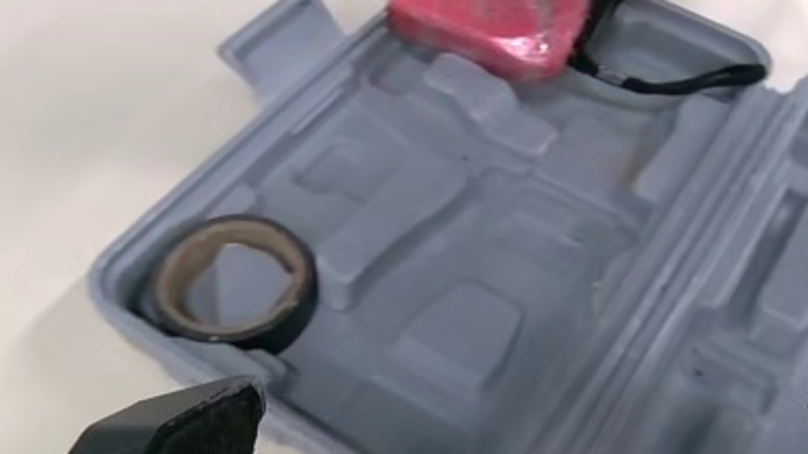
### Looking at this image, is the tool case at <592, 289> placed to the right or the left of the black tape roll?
right

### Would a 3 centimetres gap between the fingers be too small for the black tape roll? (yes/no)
yes

